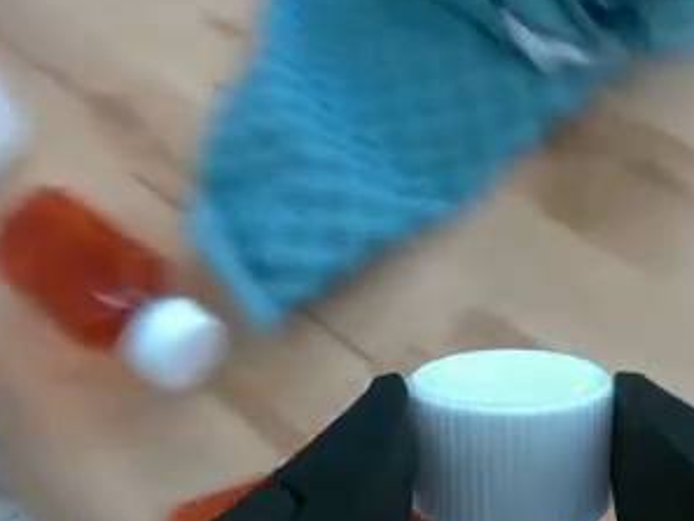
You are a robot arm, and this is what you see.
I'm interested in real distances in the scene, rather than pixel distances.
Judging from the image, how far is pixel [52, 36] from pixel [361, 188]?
Roughly 21.8 centimeters
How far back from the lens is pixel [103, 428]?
Roughly 29.3 centimeters
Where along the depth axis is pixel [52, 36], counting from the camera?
Roughly 41.8 centimeters
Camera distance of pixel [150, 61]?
Roughly 38.9 centimeters
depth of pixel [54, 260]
Roughly 30.6 centimeters
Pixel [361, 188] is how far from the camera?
Roughly 29.1 centimeters
